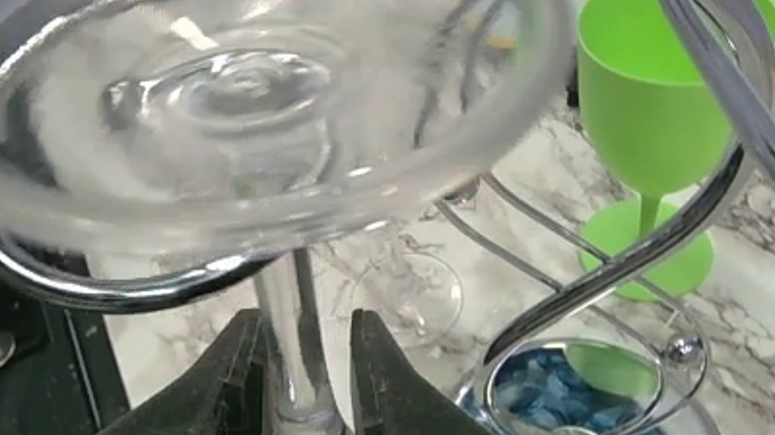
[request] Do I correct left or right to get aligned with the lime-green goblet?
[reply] With respect to the fingers, the lime-green goblet is located on the right.
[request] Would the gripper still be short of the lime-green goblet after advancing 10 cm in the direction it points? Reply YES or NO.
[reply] YES
